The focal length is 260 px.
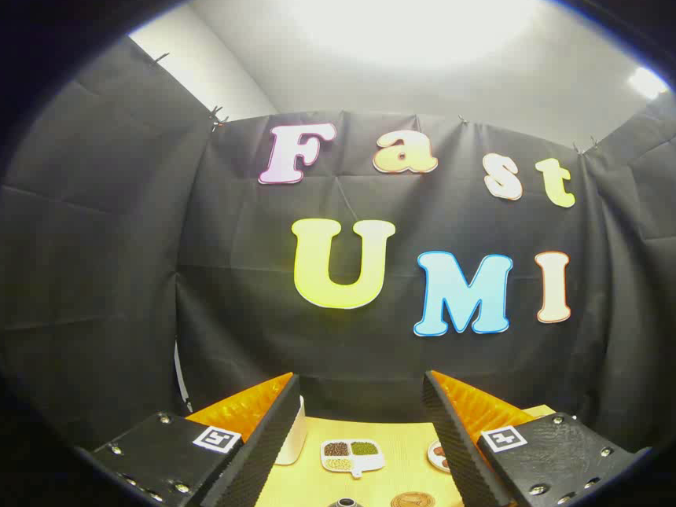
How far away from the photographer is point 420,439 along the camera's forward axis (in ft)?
1.615

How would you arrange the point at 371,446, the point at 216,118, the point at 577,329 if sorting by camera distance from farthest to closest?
the point at 216,118, the point at 577,329, the point at 371,446

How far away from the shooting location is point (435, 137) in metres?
0.884

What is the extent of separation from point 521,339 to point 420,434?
0.501m

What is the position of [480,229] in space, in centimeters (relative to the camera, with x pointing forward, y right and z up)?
(77.5, 47.8, 10.4)

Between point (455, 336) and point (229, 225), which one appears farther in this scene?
point (229, 225)

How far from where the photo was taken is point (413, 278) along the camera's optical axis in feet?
2.482

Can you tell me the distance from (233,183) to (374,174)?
53.5 centimetres

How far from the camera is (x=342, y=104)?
7.294 ft

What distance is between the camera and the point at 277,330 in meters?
0.764

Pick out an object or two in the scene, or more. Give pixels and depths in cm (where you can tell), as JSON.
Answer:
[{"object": "small round dish", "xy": [439, 453]}, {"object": "white cup", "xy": [292, 438]}, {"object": "yellow table", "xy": [396, 453], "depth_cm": 43.7}, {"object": "white divided dish", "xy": [351, 457], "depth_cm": 42.2}, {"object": "round brown coaster", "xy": [413, 502]}]

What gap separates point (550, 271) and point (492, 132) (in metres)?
0.729

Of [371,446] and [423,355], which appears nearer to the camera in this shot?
[371,446]

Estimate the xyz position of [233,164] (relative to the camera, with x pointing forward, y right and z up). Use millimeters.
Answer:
(940, -435, 422)

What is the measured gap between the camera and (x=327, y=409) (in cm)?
69.2

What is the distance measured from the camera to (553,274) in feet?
2.324

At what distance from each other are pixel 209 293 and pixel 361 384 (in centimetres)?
61.9

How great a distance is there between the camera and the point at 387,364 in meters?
0.705
